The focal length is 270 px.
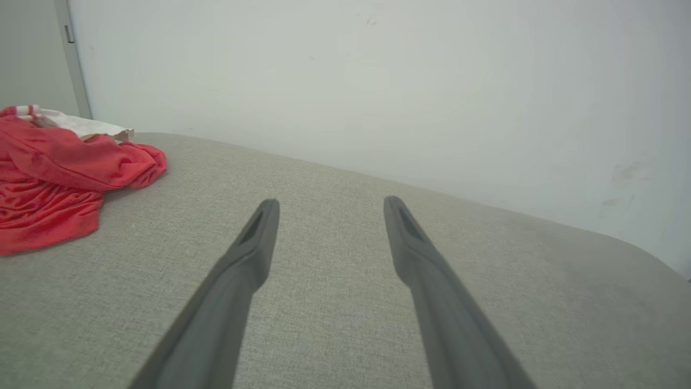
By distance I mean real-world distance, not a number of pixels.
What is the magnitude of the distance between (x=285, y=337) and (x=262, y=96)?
20.67 inches

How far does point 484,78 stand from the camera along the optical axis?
565 mm

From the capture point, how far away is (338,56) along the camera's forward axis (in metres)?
0.552

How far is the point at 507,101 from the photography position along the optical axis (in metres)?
0.586

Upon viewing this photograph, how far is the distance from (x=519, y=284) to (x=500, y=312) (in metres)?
0.056

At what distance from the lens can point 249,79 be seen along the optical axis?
0.580m

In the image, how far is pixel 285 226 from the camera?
0.309m

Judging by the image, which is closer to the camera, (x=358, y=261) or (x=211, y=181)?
(x=358, y=261)

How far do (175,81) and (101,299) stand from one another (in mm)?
537

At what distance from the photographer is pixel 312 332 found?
0.699 feet

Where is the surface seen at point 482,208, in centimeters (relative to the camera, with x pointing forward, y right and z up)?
(42.9, 22.3, -3.8)

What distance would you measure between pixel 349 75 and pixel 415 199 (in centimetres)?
31.6

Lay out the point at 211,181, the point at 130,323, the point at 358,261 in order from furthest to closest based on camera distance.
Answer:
the point at 211,181 → the point at 358,261 → the point at 130,323

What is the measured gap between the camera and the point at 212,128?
64.0 cm

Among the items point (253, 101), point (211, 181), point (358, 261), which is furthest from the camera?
point (253, 101)

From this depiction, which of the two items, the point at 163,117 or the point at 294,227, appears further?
the point at 163,117

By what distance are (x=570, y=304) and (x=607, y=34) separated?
22.72 inches

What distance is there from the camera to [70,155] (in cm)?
24.1

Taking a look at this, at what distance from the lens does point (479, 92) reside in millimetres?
578

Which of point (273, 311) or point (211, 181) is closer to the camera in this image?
point (273, 311)

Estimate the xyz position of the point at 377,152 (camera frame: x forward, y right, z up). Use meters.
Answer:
(0.655, 0.077, 0.081)

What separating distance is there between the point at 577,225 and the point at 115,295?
101.5 cm

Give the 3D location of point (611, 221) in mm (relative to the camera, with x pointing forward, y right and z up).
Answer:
(740, 773, -104)
